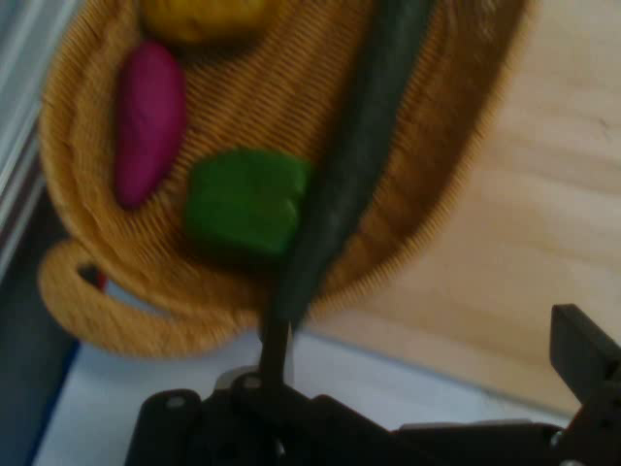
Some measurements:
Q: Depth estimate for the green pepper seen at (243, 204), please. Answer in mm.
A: 344 millimeters
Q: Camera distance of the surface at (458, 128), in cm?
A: 36.0 centimeters
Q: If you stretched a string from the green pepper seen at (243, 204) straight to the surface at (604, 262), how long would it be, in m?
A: 0.227 meters
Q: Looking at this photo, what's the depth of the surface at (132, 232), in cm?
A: 37.0 centimeters
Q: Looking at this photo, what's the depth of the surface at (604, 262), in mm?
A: 369 millimeters
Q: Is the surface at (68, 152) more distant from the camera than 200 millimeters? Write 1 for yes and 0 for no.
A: 1
